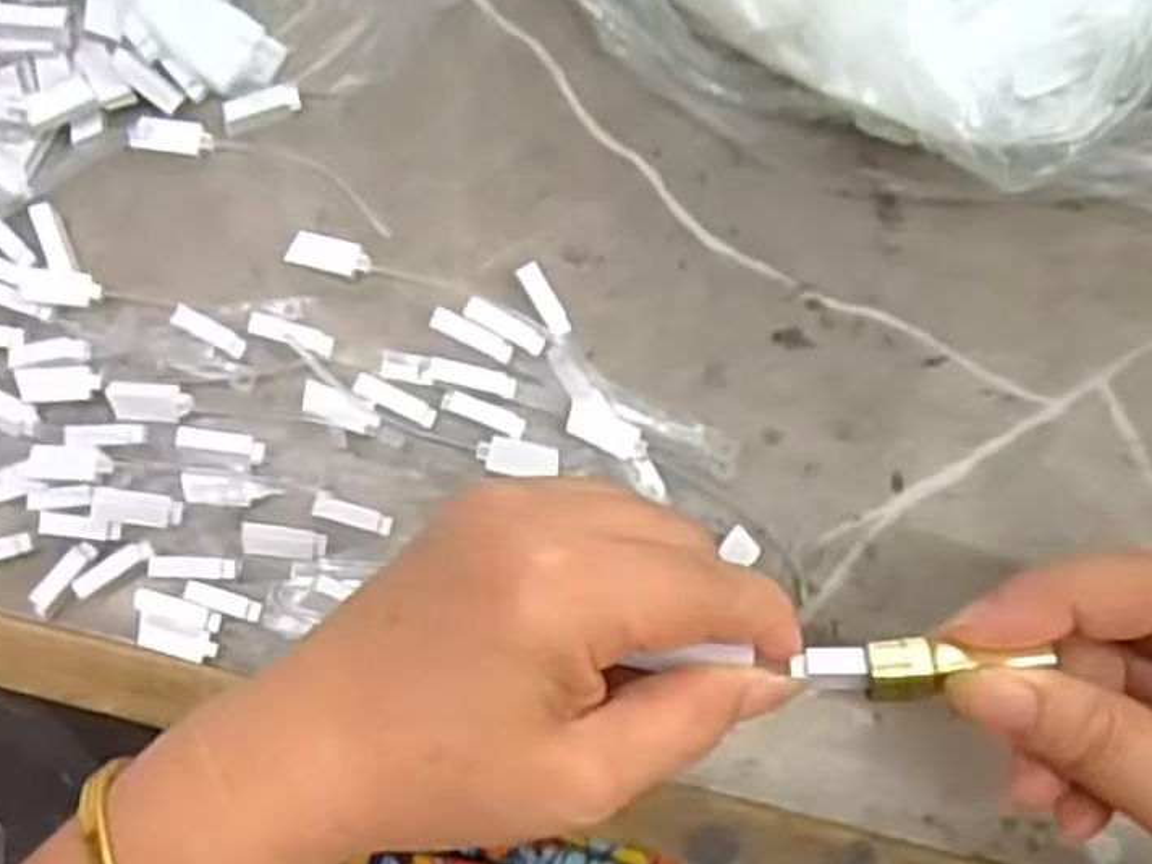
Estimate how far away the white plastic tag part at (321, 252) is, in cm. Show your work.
Endpoints: (289, 244), (371, 266)
Real size ~ 2.6 cm
Size in the image = sqrt((371 - 289)**2 + (266 - 244)**2) = 85 px
Focal length ~ 1190 px
Distance from the camera = focal length * real size / size in the image = 1190 * 2.6 / 85 = 36.4 cm
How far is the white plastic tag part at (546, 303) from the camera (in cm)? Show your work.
Endpoints: (523, 264), (565, 336)
Real size ~ 2.5 cm
Size in the image = sqrt((565 - 523)**2 + (336 - 264)**2) = 83 px
Distance from the camera = focal length * real size / size in the image = 1190 * 2.5 / 83 = 35.8 cm
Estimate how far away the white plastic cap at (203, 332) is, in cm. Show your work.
Endpoints: (173, 311), (245, 352)
Real size ~ 2.5 cm
Size in the image = sqrt((245 - 173)**2 + (352 - 311)**2) = 83 px
Distance from the camera = focal length * real size / size in the image = 1190 * 2.5 / 83 = 35.8 cm
